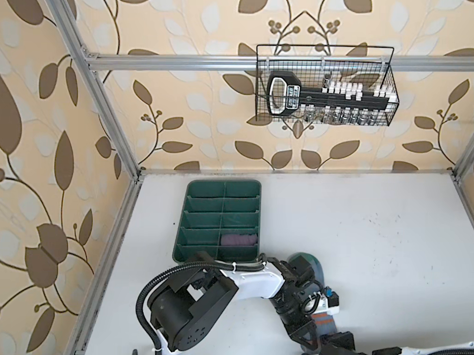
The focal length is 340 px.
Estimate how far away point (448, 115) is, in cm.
107.9
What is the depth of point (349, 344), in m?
0.755
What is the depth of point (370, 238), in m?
1.079
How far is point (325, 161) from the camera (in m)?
1.232
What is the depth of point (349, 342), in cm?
75.6
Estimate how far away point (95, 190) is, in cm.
104.0
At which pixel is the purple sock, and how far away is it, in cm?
(226, 239), 98.0 cm
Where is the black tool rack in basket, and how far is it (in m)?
(331, 102), 0.846 m
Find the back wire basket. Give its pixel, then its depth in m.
(322, 85), 0.821 m
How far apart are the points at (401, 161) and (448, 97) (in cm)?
27.2
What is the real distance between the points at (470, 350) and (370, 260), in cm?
50.6
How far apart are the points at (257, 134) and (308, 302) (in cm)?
59.1
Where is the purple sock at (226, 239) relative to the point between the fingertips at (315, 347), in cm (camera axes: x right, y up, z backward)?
-23.9, 25.1, -14.8
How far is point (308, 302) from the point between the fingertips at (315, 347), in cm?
12.4
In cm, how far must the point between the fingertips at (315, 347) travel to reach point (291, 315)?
12.6
